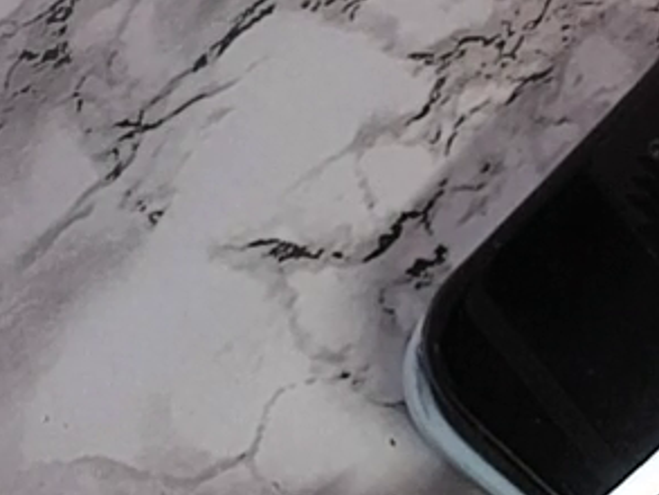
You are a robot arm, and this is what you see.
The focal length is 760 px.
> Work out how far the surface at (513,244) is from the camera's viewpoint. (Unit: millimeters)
91 mm
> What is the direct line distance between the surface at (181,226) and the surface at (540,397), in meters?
0.057 m
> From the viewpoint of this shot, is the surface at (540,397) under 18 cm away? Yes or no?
yes
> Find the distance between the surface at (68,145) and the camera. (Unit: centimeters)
11.4 cm
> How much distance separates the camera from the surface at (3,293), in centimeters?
10.9 cm
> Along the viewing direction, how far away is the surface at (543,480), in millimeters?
88 mm
